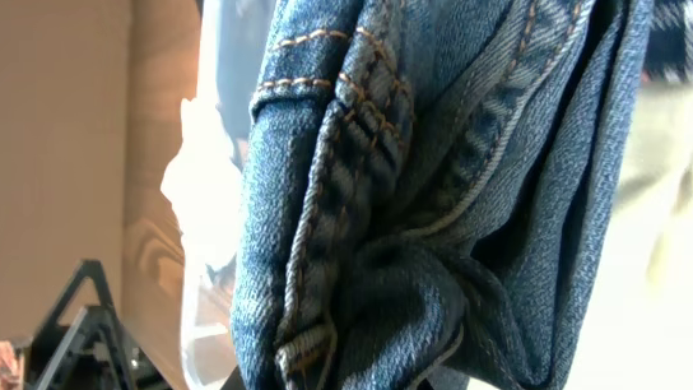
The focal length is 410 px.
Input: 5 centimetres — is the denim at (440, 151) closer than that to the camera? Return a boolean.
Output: False
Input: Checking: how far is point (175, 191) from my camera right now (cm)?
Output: 54.2
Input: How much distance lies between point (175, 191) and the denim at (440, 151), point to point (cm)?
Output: 51.9
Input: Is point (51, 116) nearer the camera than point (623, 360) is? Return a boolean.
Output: False
